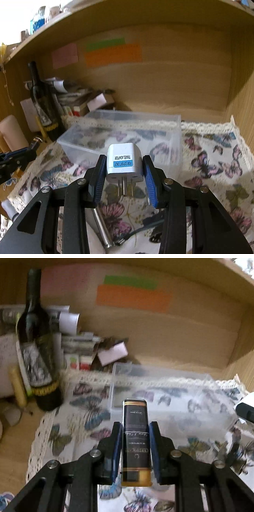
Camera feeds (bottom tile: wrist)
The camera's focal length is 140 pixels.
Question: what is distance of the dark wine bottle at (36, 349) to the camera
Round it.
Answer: It's 8 in away.

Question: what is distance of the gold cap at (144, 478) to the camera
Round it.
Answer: It's 3 in away.

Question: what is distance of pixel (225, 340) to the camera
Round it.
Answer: It's 17 in away.

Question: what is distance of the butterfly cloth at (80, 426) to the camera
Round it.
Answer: It's 10 in away.

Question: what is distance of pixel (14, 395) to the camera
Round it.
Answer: It's 11 in away.

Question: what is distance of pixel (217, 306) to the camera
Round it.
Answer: It's 14 in away.

